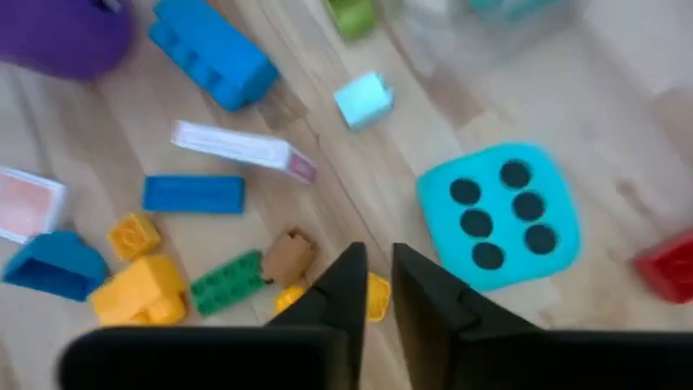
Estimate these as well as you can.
Question: How long is a straight line from the fingertips to the cyan die?
A: 12 cm
B: 22 cm
Answer: A

